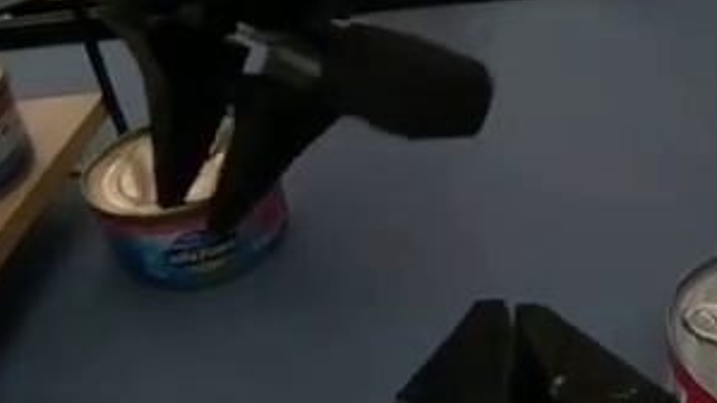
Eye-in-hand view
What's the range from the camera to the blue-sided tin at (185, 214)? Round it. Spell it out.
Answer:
thirteen inches
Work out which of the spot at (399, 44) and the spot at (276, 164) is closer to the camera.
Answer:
the spot at (399, 44)
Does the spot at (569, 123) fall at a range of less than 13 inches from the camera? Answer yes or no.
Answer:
no
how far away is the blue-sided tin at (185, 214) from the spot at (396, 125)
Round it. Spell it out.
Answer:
five inches
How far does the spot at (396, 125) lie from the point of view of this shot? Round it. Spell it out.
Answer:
ten inches
